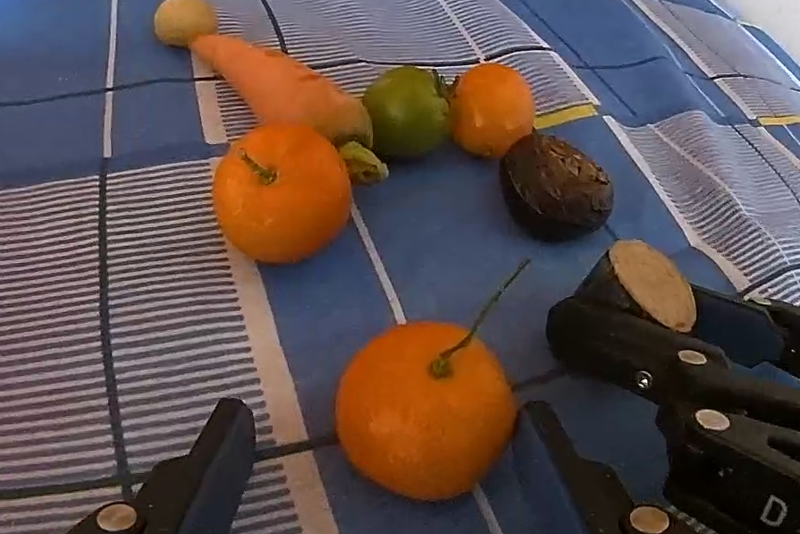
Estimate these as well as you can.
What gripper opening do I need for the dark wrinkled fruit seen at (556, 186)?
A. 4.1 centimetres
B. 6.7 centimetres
A. 4.1 centimetres
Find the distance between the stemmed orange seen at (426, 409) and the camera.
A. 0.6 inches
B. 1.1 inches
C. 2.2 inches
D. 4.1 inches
D. 4.1 inches
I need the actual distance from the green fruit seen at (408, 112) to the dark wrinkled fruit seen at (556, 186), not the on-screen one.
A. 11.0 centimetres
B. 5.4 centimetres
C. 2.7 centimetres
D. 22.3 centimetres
B. 5.4 centimetres
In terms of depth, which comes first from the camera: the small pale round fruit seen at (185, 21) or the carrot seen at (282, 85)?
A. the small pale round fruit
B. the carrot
B. the carrot
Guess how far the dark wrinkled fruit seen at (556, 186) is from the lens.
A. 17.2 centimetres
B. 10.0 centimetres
A. 17.2 centimetres
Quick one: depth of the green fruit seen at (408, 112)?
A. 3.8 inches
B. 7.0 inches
B. 7.0 inches
